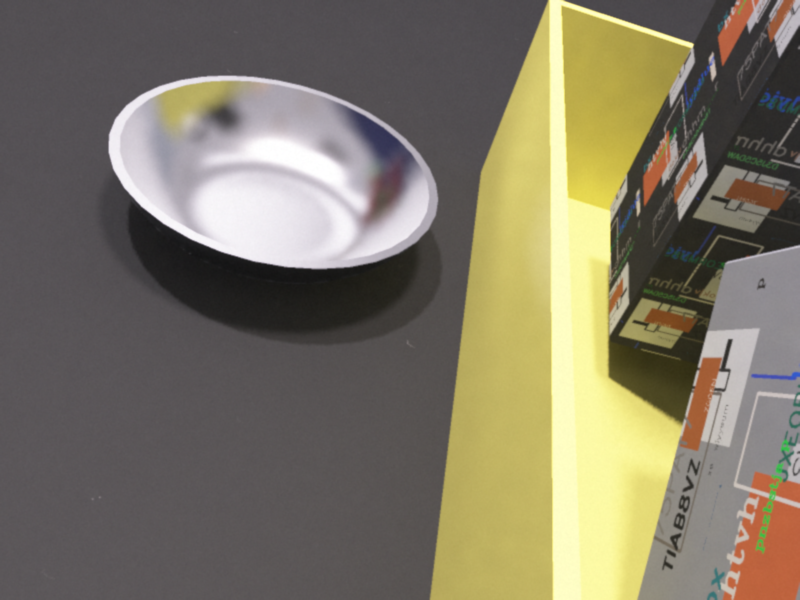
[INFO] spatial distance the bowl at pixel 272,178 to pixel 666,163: 132 mm.
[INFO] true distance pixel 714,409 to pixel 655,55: 168 mm.
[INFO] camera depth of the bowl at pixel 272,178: 296 mm.
